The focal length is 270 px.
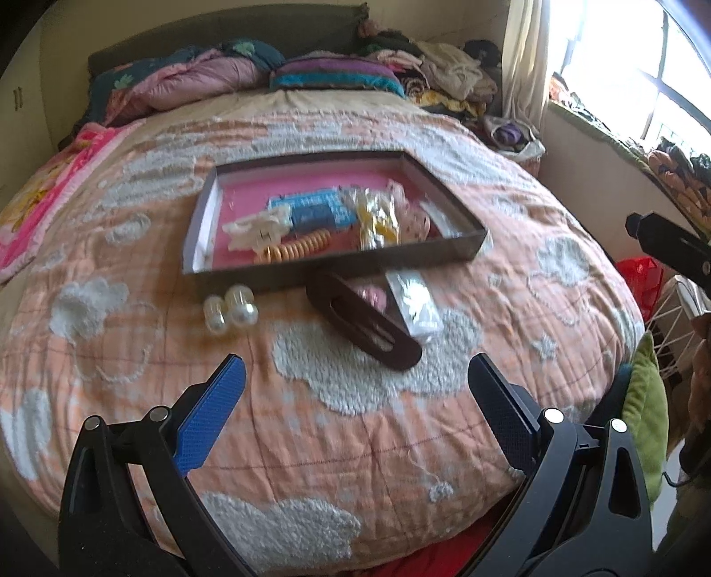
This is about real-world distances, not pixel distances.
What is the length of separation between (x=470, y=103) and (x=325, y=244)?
181.7 centimetres

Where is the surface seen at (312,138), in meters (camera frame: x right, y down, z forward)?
(-0.082, -0.282, 0.476)

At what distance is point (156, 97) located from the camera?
74.7 cm

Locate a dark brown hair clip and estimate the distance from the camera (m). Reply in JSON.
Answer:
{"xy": [362, 326], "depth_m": 0.205}

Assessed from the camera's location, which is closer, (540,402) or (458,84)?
(540,402)

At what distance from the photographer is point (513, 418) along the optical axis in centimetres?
6.8

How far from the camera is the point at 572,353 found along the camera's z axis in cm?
22.3

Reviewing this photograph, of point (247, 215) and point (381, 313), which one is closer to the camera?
point (381, 313)

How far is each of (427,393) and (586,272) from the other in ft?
1.160

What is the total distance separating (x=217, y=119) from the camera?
56.2 cm

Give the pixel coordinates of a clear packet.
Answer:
[415, 306]

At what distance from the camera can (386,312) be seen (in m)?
0.225

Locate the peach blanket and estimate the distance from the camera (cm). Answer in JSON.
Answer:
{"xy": [355, 444], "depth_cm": 16.4}

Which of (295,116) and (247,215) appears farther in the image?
(295,116)

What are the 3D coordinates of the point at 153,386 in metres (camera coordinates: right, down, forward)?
(-0.160, 0.082, 0.162)

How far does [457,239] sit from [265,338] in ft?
0.658

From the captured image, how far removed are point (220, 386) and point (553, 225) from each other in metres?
0.514

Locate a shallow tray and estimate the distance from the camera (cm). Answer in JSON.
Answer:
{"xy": [462, 250], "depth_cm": 27.3}

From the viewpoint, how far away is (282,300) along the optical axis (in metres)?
0.232

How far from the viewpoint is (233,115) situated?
64.1 cm

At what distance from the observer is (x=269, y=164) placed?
35.9cm
